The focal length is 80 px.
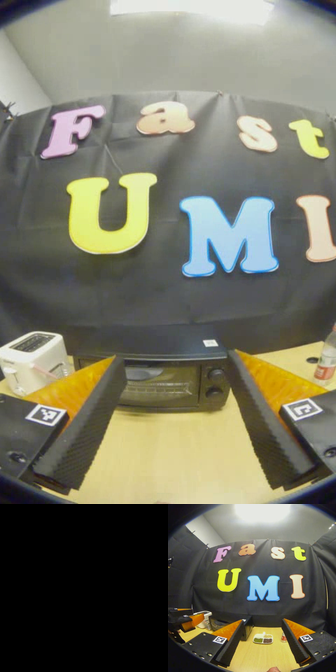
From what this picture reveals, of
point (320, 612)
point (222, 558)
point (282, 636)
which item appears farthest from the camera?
point (222, 558)

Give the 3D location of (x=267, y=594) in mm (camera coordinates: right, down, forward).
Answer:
(154, 74, 721)

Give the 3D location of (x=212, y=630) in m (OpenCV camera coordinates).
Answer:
(-0.386, 0.444, 0.521)

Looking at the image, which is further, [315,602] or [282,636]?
[315,602]

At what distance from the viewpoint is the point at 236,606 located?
772 mm

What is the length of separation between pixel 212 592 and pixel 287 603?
884mm

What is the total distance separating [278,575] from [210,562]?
100.1 cm

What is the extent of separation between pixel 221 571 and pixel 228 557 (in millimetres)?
240

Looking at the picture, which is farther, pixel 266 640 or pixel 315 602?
pixel 315 602

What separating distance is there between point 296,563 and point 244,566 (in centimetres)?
61.7

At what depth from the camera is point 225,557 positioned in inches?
36.11

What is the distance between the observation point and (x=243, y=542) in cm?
92.7

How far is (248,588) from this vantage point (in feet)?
2.543

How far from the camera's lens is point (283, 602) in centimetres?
68.1

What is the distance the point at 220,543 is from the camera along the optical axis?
79.07 inches

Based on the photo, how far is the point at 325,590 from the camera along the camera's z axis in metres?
0.576

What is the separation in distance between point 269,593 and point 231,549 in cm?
87.1

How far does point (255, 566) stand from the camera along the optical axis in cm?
80.0

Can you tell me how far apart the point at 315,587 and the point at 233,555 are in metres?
1.123

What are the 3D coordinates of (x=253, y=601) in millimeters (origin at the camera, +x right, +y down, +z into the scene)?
(9, 153, 745)

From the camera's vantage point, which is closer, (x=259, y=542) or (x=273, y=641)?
(x=273, y=641)

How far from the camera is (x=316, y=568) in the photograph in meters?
0.645

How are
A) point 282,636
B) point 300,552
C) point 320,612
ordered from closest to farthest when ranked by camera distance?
point 282,636
point 320,612
point 300,552
